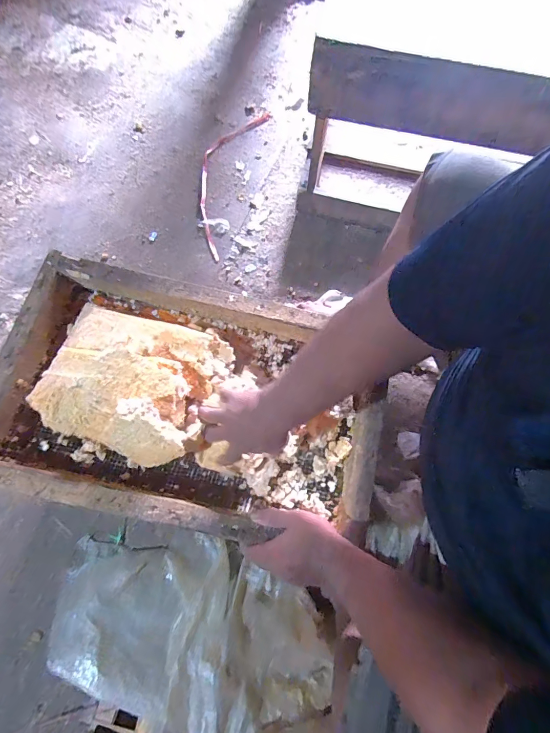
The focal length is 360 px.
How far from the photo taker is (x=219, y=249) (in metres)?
0.93

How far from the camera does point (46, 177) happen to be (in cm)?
97.9

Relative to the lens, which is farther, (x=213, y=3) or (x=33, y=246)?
(x=213, y=3)

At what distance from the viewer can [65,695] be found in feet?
2.17

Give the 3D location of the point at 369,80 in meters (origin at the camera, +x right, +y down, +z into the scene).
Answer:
(0.158, -0.478, 0.604)

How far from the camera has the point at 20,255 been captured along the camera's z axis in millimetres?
918

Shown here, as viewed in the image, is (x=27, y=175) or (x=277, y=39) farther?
(x=277, y=39)

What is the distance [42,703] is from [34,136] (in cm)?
131.4

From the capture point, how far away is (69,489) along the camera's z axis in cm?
51.6

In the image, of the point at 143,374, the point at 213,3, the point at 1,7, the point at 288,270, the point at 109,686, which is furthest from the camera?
the point at 213,3

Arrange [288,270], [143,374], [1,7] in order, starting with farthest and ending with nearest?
[1,7]
[288,270]
[143,374]

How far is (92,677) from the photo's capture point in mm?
619

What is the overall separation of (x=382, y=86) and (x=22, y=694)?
4.085ft

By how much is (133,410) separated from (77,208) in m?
0.73

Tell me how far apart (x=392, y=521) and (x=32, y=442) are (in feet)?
2.21

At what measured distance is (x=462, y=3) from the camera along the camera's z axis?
0.64 m

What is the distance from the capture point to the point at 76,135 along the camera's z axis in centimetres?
100.8

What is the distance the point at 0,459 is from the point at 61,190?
752mm

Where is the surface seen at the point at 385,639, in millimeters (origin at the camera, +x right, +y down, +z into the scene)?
(103, 256, 338)

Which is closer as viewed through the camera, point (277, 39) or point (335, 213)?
point (335, 213)

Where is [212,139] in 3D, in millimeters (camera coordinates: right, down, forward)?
(-174, -630, 1001)

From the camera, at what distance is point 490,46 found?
0.73 metres

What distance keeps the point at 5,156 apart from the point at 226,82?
0.64 meters
